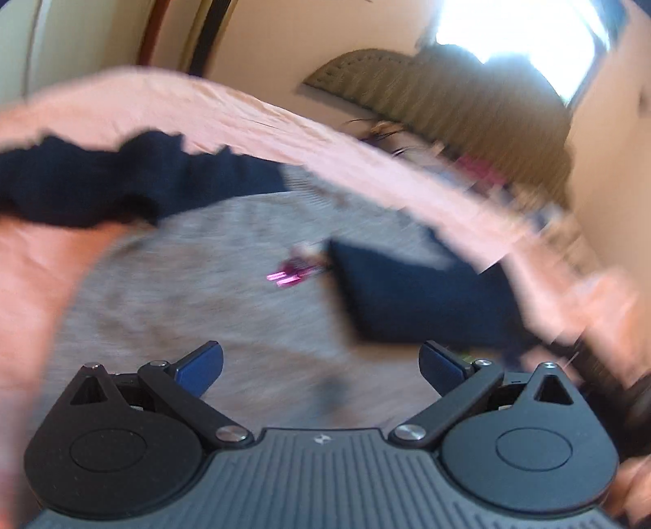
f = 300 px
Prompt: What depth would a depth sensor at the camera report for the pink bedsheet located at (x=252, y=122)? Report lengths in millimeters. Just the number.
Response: 434

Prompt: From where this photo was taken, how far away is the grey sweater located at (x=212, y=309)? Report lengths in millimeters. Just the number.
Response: 172

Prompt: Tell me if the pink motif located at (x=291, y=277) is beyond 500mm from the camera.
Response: no

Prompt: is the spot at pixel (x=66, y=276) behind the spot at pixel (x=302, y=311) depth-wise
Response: no

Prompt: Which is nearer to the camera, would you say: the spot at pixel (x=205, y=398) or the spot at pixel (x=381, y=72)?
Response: spot at pixel (x=205, y=398)

